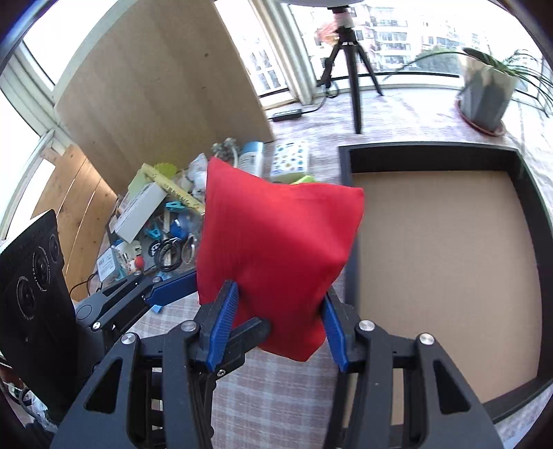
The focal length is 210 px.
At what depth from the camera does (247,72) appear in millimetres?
289

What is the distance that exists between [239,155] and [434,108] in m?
0.411

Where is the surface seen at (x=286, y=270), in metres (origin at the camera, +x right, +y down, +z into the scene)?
(0.005, 0.018, 0.096)

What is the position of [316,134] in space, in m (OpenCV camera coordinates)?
(0.073, -0.171, 0.346)

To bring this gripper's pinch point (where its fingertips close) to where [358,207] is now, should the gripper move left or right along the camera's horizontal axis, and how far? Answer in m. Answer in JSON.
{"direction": "right", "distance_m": 0.039}

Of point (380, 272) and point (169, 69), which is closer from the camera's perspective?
point (380, 272)

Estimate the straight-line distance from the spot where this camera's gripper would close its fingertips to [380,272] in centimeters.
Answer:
13.8

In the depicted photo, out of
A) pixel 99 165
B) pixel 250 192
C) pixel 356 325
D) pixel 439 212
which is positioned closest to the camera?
pixel 356 325

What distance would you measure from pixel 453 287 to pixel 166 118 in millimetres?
555

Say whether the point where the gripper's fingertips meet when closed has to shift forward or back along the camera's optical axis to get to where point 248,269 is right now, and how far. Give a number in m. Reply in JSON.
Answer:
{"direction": "back", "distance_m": 0.024}

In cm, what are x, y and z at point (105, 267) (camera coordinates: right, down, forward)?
(-38.6, 8.4, 36.3)

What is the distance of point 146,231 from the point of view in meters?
0.364

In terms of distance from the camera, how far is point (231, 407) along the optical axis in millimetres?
193

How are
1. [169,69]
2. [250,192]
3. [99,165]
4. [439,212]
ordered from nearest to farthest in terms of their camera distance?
[250,192], [439,212], [169,69], [99,165]

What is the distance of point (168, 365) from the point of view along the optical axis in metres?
0.051

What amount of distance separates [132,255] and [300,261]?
38.0cm

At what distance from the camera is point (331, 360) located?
0.191 metres

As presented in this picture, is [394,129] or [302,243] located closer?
[302,243]

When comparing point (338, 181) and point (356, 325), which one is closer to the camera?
point (356, 325)

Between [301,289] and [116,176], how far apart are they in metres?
0.671

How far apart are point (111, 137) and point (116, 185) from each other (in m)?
0.189

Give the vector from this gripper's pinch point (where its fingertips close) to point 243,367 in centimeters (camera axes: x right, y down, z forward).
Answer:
(-4.1, 13.0, 8.9)

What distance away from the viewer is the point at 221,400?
0.201m

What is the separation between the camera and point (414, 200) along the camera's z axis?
0.227m

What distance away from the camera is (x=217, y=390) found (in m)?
0.210

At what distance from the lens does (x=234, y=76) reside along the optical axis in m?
0.291

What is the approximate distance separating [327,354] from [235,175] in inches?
7.86
